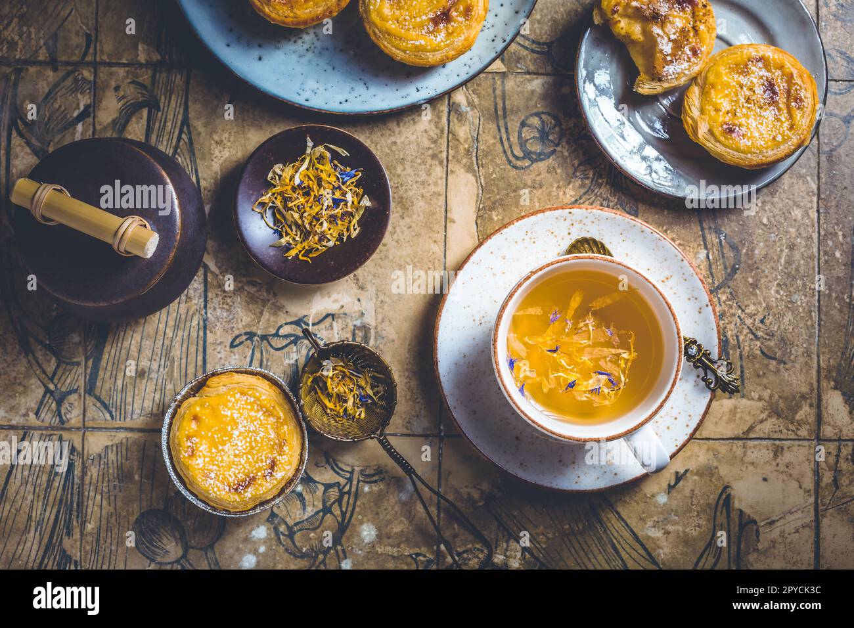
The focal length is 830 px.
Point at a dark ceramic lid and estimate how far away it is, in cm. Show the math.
Pixel: (87, 253)
Edges: (79, 303), (116, 138)
Size in the image = √((116 - 79)² + (303 - 138)²) = 169 px
Physical size ≈ 8.8 cm
Depth = focal length · physical size / size in the image = 830 · 8.8 / 169 = 43.2 cm
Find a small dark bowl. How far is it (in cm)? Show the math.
Pixel: (335, 255)
Edges: (263, 269), (362, 144)
Size in the image = √((362 - 263)² + (269 - 144)²) = 159 px
Physical size ≈ 9.0 cm
Depth = focal length · physical size / size in the image = 830 · 9.0 / 159 = 47.0 cm
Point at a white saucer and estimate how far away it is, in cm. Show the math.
Pixel: (480, 318)
Edges: (485, 456), (641, 223)
Size in the image = √((641 - 485)² + (456 - 223)²) = 280 px
Physical size ≈ 14.8 cm
Depth = focal length · physical size / size in the image = 830 · 14.8 / 280 = 43.9 cm
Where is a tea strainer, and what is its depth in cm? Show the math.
Pixel: (372, 421)
Edges: (303, 329), (484, 563)
Size in the image = √((484 - 303)² + (563 - 329)²) = 296 px
Physical size ≈ 16.9 cm
Depth = focal length · physical size / size in the image = 830 · 16.9 / 296 = 47.4 cm
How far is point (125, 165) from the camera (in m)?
0.43
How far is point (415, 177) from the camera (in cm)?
49.2
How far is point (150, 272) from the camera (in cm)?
42.6
